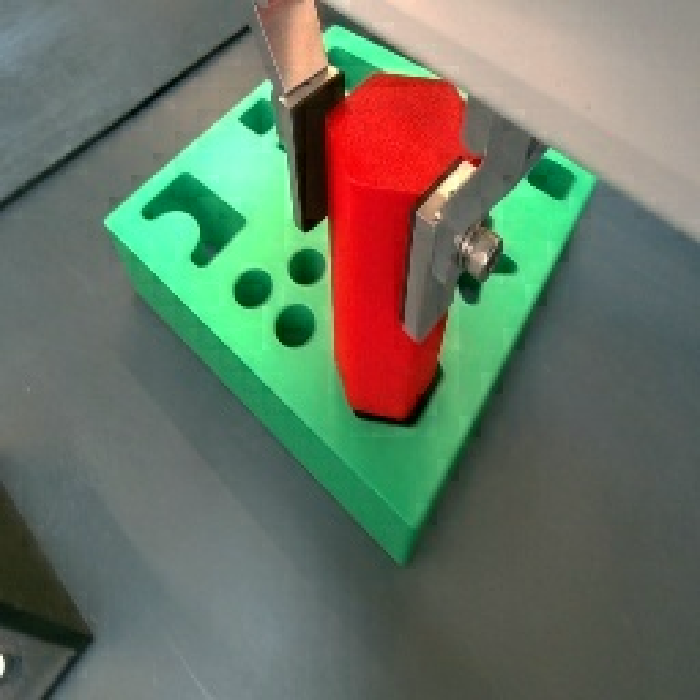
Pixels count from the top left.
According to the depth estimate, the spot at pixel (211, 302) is 23 cm from the camera.
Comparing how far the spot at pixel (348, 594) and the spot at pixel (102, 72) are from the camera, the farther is the spot at pixel (102, 72).
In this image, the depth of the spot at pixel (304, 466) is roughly 24 cm.
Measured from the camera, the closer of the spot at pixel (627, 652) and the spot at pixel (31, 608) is the spot at pixel (31, 608).
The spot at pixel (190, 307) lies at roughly 23 cm from the camera.
